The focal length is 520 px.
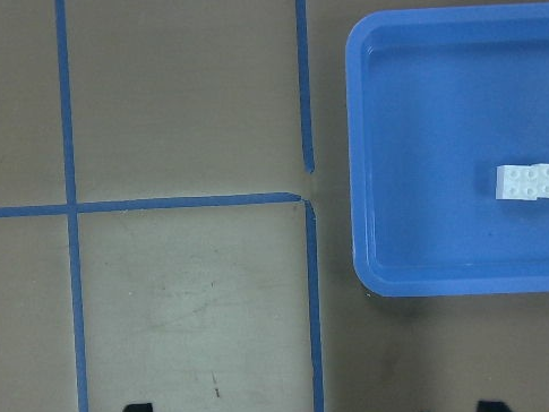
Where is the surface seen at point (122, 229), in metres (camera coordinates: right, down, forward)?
(-0.154, 0.024, 0.535)

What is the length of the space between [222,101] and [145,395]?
31.0cm

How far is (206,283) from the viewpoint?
1.744 ft

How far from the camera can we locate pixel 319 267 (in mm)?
527

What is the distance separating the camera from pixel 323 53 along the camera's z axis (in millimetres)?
525

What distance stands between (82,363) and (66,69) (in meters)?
0.301

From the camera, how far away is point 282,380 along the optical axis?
1.734 ft

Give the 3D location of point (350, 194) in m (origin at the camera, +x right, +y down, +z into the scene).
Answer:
(0.071, -0.011, 0.493)

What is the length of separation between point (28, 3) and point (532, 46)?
0.504 m

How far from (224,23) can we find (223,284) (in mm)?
262

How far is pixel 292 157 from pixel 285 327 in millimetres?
172

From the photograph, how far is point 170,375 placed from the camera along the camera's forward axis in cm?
53.4

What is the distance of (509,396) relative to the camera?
0.519m

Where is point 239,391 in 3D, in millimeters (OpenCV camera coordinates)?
(-36, 189, 531)

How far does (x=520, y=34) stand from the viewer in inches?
20.05

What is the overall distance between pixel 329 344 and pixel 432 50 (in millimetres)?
309

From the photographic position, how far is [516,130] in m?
0.516

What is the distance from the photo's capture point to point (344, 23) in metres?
0.524
